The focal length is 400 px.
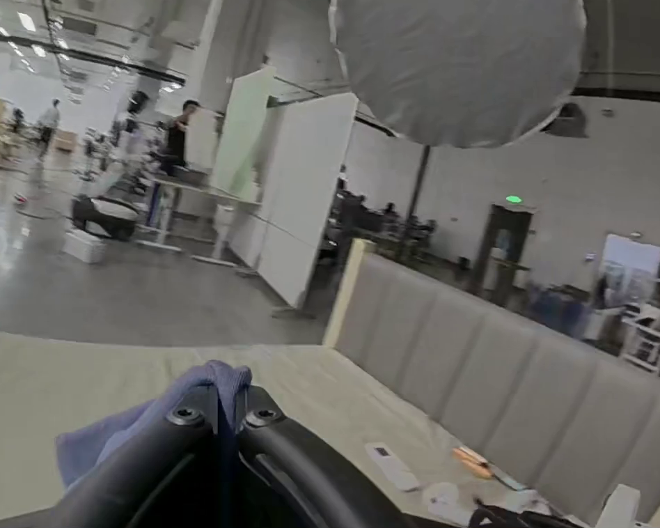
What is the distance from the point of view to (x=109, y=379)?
2.462 feet

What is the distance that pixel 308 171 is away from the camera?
128.49 inches

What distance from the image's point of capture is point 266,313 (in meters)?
3.023

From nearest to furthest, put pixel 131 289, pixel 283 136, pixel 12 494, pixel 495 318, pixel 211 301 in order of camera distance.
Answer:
pixel 12 494 < pixel 495 318 < pixel 131 289 < pixel 211 301 < pixel 283 136

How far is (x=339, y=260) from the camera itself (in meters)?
5.658

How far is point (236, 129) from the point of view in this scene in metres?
4.257

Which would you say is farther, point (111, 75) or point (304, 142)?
point (111, 75)

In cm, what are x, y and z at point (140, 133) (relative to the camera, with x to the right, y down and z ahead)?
(-185.1, -129.6, 345.6)

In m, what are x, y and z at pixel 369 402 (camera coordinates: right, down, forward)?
(0.119, 0.376, 1.059)

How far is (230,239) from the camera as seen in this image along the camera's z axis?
455.2cm

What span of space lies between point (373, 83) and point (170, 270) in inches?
102.50

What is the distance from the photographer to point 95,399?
2.190 ft

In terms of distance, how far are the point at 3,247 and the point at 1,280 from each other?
0.714m

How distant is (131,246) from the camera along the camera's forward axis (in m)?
3.578

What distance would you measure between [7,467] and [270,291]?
10.685 feet

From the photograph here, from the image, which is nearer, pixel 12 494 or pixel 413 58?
pixel 12 494

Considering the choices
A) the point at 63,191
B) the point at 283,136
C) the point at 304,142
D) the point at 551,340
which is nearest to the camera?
the point at 551,340

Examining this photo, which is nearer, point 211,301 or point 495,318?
point 495,318

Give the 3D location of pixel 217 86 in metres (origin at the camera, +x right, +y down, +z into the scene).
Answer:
(-1.648, -2.730, 5.494)

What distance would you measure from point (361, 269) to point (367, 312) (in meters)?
0.142

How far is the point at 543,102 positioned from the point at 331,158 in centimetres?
199.7

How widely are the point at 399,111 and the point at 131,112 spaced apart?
3.158m

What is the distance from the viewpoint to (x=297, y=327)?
294.5 centimetres
